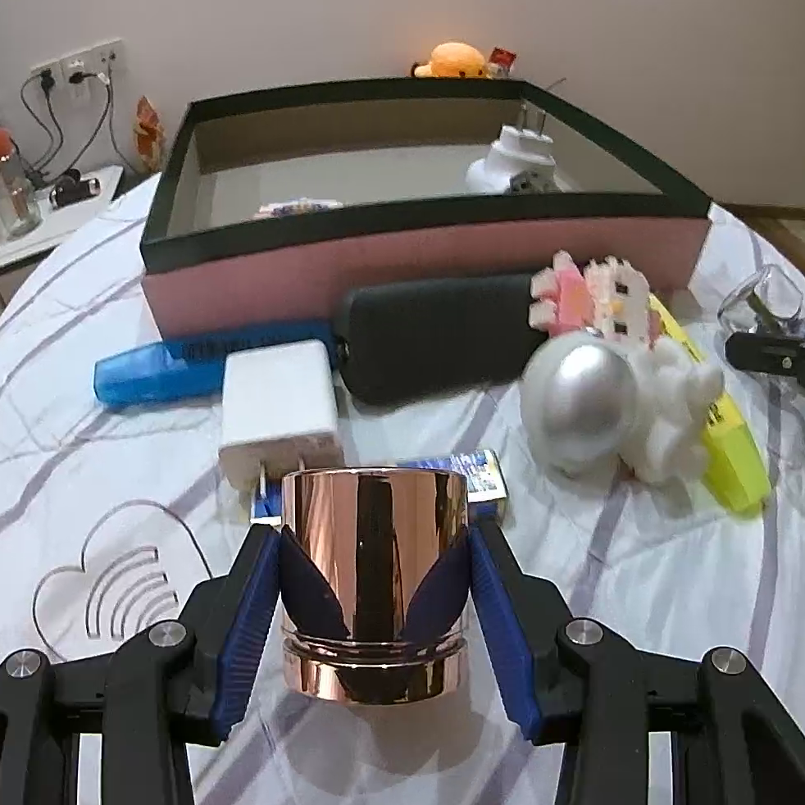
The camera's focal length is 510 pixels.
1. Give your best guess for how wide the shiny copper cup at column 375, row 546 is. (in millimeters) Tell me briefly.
Around 40 mm, I'd say.
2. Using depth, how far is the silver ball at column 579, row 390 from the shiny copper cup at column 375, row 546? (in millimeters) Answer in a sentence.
That's roughly 91 mm.
